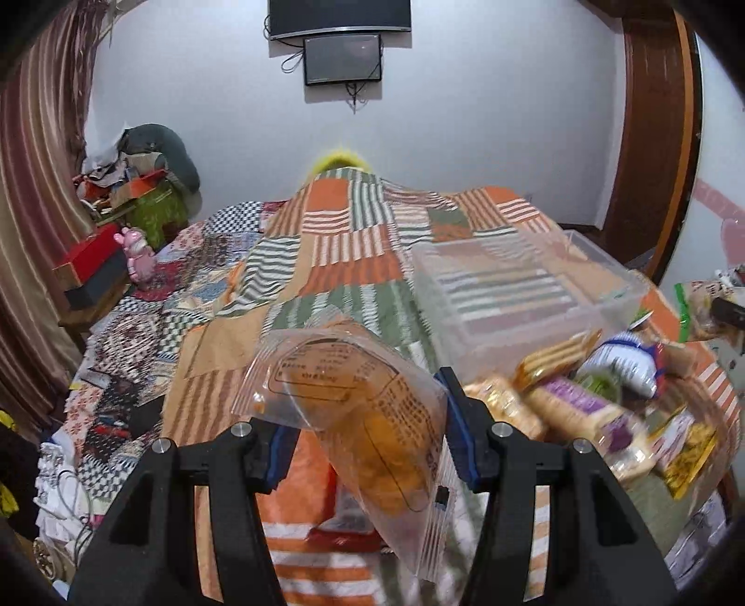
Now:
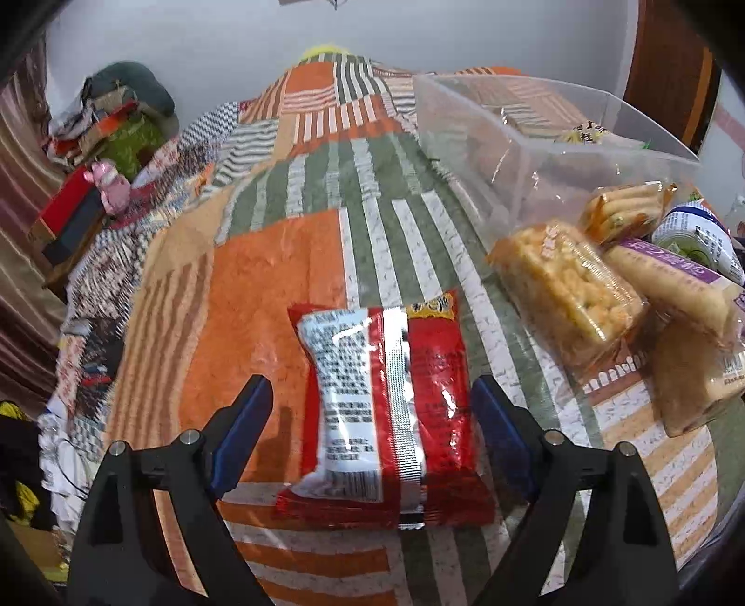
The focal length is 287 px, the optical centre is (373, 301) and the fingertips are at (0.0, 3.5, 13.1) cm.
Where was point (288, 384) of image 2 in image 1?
[315, 468]
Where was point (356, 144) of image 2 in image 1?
[365, 291]
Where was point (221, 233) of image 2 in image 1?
[260, 352]
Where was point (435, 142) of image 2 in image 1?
[423, 297]
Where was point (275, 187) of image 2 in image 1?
[303, 321]
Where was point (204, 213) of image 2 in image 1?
[242, 326]
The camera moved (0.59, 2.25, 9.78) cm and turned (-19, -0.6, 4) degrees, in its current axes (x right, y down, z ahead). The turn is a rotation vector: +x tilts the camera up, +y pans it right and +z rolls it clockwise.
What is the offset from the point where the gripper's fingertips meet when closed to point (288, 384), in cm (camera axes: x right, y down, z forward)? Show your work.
In image 1: (315, 468)
Lens distortion: large, but it mostly cancels out here
Corrected for the turn = (315, 468) rotated by (19, 0.6, -4) degrees = (332, 361)
Shift in x = 332 - 288 = 44 px
Pixels from centre = 332 - 373 = -41 px
Depth = (focal length * move right - pixels from centre * move ahead) / shift = (287 * 0.59 - (-41) * 9.78) / 44 = (169.33 - (-400.98)) / 44 = 570.31 / 44 = 13.0 cm
Right of the camera ~ -4.1 cm
Down from the camera ~ 4.0 cm
Offset = (right, down, depth) - fingertips = (-4.1, 4.0, 13.0) - (0.0, 3.5, 13.1) = (-4.1, 0.5, -0.1) cm
Would the fingertips close on that exact spot? maybe
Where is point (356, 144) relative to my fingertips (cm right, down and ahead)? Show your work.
In image 1: (365, 291)
Lens distortion: too large to triangulate
Depth by eye ~ 26.1 cm
Right of the camera ~ -1.7 cm
Down from the camera ~ -16.0 cm
Offset = (right, down, depth) - fingertips = (-1.7, -16.0, 26.1) - (0.0, 3.5, 13.1) = (-1.7, -19.5, 13.0) cm
Would the fingertips close on that exact spot? no
